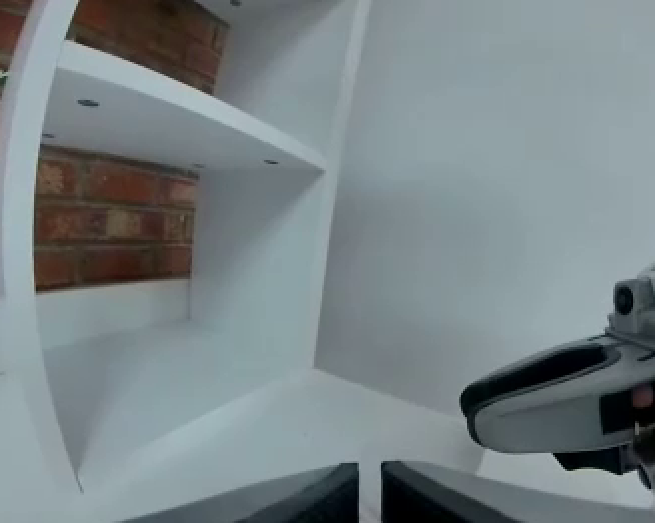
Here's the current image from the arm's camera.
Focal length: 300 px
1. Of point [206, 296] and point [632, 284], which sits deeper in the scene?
point [206, 296]
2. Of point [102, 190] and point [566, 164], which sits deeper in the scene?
point [566, 164]
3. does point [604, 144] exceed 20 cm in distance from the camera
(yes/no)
yes
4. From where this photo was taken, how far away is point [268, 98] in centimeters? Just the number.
37.8
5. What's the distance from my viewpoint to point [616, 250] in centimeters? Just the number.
41.4
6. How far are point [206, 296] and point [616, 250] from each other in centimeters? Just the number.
70.9
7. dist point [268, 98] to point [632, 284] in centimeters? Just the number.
41.7
